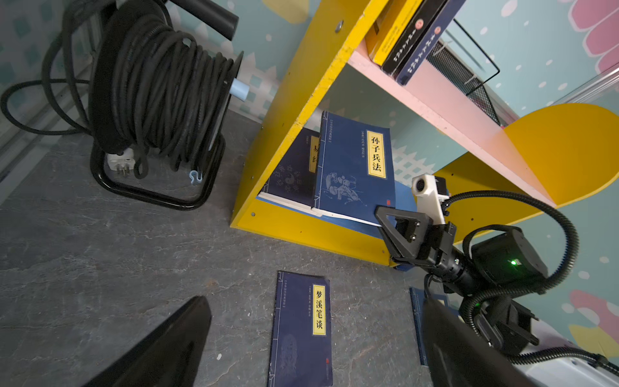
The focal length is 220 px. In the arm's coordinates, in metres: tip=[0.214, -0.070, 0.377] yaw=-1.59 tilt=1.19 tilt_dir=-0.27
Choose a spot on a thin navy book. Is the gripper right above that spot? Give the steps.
Thin navy book: at (424, 49)
Spot straight below the gripper: (191, 348)
Error right in the picture ≈ 0.071 m
Error up in the picture ≈ 0.190 m
Picture right, in the arm's axes = (cos(yaw), sin(yaw)) = (cos(-1.59), sin(-1.59)) = (-0.019, -1.000)
Picture up, in the arm's axes = (-sin(yaw), cos(yaw)) = (1.000, -0.019)
Move = error right · picture right + error up · picture up = 0.071 · (-0.019, -1.000) + 0.190 · (1.000, -0.019) = (0.189, -0.075) m
New position = tip + move = (0.214, -0.070) + (0.189, -0.075) = (0.403, -0.145) m
Length of the move = √(0.189² + (-0.075)²) = 0.203 m
Lined up (within 0.02 m)? 0.203 ≥ 0.02, so no
